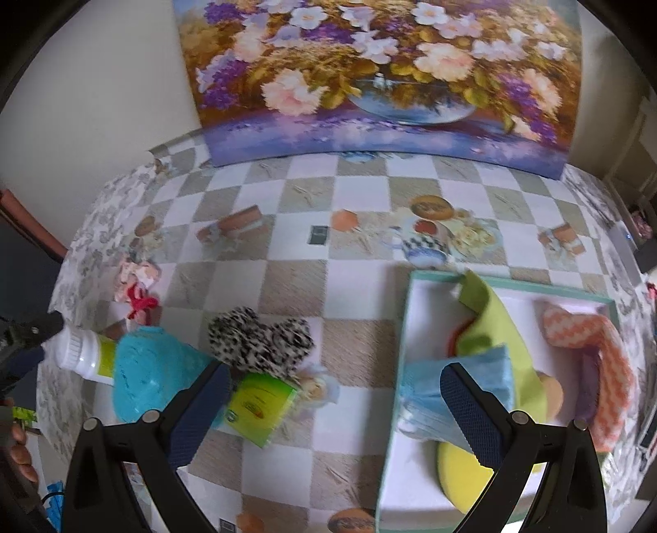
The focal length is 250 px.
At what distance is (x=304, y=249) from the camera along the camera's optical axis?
26.4 cm

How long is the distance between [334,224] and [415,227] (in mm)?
89

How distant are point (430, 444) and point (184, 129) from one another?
25.37 inches

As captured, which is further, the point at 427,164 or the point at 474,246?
the point at 427,164

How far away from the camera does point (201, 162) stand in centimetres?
37.1

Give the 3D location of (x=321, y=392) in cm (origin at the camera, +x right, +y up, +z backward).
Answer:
(-1.0, -9.0, -20.7)

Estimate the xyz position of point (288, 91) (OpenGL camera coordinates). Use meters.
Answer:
(-0.059, 0.261, -0.253)

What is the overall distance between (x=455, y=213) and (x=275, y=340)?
237mm

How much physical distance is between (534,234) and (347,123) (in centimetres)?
28.5

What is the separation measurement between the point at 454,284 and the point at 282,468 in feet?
0.755

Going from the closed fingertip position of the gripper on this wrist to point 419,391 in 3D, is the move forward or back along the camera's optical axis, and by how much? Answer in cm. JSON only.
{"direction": "forward", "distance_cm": 4.1}

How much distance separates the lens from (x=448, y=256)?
0.241 meters

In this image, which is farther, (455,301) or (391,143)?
(391,143)

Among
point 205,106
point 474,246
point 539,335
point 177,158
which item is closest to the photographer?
point 539,335

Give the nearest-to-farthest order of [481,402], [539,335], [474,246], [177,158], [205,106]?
1. [481,402]
2. [539,335]
3. [474,246]
4. [205,106]
5. [177,158]

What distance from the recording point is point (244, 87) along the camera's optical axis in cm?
24.7

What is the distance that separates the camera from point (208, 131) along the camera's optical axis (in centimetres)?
29.8

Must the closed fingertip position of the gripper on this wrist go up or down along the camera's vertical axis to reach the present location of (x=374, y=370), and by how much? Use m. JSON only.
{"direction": "down", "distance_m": 0.035}

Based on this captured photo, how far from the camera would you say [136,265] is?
264mm

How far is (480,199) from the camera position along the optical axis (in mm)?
265

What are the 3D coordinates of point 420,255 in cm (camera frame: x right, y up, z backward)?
(9.0, 3.4, -24.5)

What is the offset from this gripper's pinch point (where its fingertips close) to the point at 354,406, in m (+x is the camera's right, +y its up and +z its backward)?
(0.018, -0.065, -0.069)

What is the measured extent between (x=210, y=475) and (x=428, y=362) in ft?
0.776

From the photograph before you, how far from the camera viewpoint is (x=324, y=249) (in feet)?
0.856

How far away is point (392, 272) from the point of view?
242 millimetres

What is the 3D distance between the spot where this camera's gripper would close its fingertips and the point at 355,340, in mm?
94

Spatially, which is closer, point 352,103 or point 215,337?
point 215,337
